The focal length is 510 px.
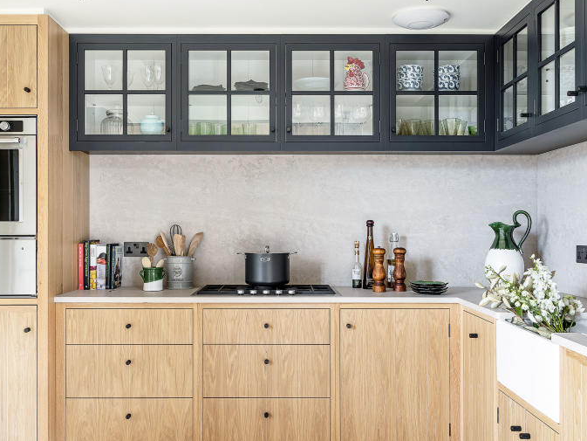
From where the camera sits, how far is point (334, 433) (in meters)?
2.60

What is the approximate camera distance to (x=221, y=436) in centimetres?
256

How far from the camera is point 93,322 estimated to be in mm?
2519

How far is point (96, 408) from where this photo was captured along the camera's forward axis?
252cm

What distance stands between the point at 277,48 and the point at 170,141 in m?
0.78

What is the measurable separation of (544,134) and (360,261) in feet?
4.04

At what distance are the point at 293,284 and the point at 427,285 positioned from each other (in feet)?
2.59

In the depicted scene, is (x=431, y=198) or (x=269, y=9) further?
(x=431, y=198)

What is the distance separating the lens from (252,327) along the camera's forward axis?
257 centimetres

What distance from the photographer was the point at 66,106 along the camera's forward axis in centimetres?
270

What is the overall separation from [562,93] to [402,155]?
3.57ft

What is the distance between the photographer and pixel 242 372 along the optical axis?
2.57 m

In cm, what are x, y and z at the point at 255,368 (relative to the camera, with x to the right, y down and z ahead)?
(-20, 75, 257)

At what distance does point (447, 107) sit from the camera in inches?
112

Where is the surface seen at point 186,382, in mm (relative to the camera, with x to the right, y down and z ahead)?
(-546, 824, 2549)

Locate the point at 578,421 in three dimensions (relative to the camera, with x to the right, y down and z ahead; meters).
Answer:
(0.84, 0.59, 1.56)

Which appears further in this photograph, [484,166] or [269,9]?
[484,166]

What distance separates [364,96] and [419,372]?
148 centimetres

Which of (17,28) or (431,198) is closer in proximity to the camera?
(17,28)

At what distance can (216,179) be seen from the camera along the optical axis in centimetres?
309

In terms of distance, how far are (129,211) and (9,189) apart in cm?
73
